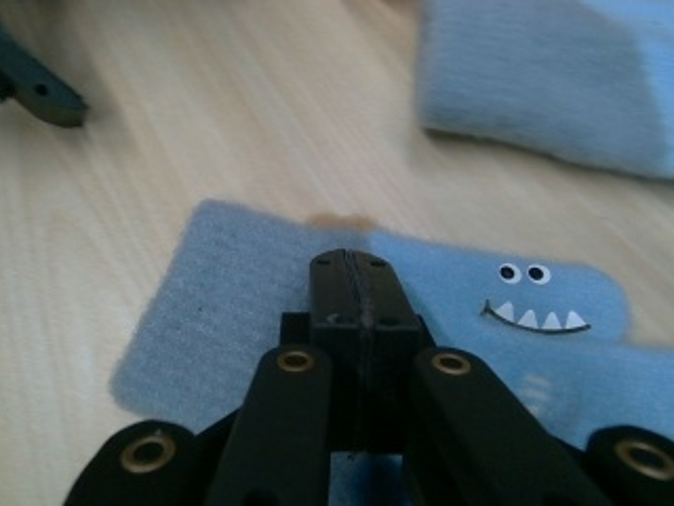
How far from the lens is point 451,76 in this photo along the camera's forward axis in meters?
0.122

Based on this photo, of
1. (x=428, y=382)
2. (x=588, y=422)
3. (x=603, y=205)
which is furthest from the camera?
(x=603, y=205)

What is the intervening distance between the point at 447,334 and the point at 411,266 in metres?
0.019

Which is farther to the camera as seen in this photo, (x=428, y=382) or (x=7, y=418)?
(x=7, y=418)

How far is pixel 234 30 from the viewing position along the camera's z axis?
159 millimetres

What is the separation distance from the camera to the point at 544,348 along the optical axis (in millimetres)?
113

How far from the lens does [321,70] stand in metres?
0.150

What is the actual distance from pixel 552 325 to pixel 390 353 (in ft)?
0.191

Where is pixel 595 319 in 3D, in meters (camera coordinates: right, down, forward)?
(0.062, 0.016, 0.116)

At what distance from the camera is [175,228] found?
130mm

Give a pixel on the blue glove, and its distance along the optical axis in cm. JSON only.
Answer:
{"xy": [527, 315], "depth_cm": 11.6}

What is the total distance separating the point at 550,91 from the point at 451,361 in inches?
3.41

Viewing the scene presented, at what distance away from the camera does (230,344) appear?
0.380 feet

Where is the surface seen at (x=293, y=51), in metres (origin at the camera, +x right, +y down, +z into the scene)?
(-0.015, -0.068, 0.154)

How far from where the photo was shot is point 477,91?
0.402 feet

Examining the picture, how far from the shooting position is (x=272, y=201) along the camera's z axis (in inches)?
5.18

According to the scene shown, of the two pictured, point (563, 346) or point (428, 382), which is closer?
point (428, 382)

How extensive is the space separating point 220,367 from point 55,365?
0.045m
